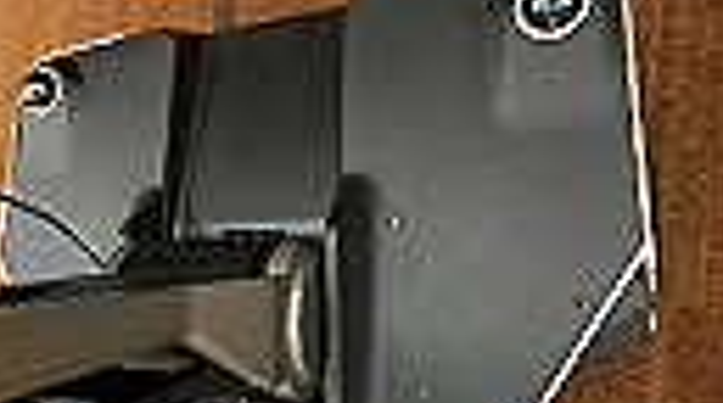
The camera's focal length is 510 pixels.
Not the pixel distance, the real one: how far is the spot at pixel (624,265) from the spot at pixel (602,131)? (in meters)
0.099 m
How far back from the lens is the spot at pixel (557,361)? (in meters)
0.368 m
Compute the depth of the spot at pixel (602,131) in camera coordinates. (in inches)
15.3 in
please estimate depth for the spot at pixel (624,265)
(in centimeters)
36.7 cm
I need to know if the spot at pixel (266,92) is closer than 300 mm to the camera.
no
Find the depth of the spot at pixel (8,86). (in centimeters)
94.4 cm
